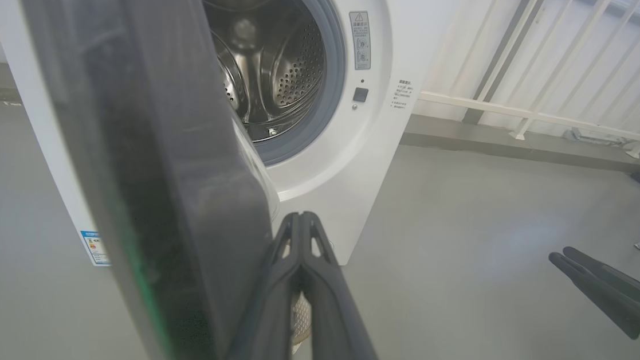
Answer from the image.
Operator: How far does point <492, 77> lie from the point of view of this shot? Use millimetres.
Robot: 1367
Operator: Camera-to-point <427, 172> range? Use millimetres.
Robot: 1219
Operator: Is point <20, 221> nearer to the point the photo was taken from than point <332, 6>? Write 1 for yes and 0 for no.
Robot: 0
Operator: hey which is further back, point <589, 175> or point <79, 202>
Robot: point <589, 175>
